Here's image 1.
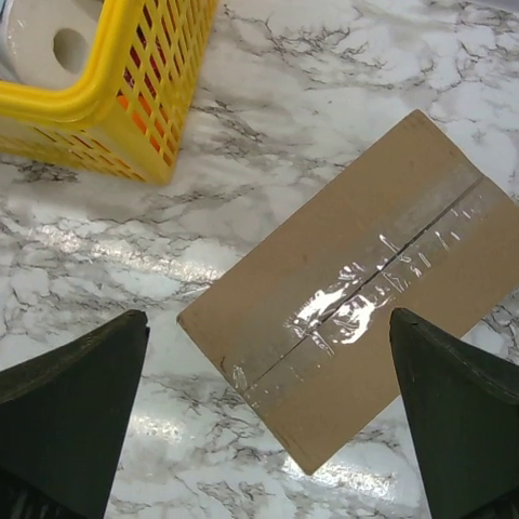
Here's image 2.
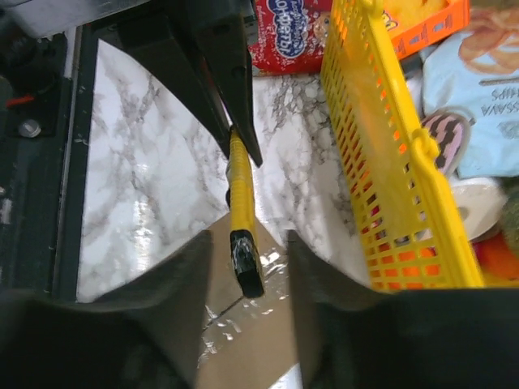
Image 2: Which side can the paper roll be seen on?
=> right
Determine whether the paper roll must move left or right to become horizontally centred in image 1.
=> right
